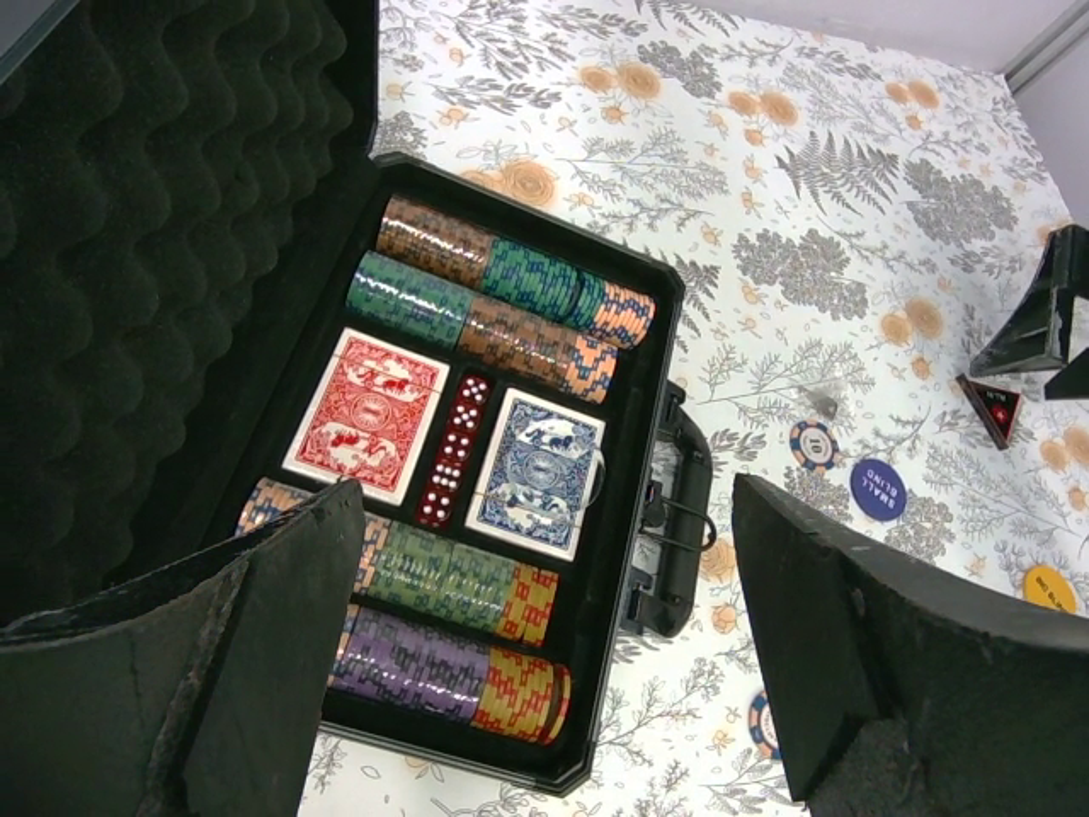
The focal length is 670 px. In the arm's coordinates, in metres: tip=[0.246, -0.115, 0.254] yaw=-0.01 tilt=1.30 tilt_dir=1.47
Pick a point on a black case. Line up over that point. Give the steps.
Black case: pixel (259, 387)
Going straight down, the gripper lands at: (421, 616)
Error right in the picture ≈ -0.092 m
Error up in the picture ≈ 0.104 m
Picture right, in the arm's axes = (cos(yaw), sin(yaw)) = (cos(-0.01), sin(-0.01)) = (1.000, -0.010)
Picture up, in the arm's axes = (-sin(yaw), cos(yaw)) = (0.010, 1.000)
Move = error right × picture right + error up × picture up = -0.092 × (1.000, -0.010) + 0.104 × (0.010, 1.000) = (-0.091, 0.105) m
Goal = tip + move = (0.246, -0.115) + (-0.091, 0.105) = (0.155, -0.010) m
Distance to move = √((-0.091)² + 0.105²) = 0.139 m
Lined up to begin with (within 0.02 m)? 0.139 ≥ 0.02, so no
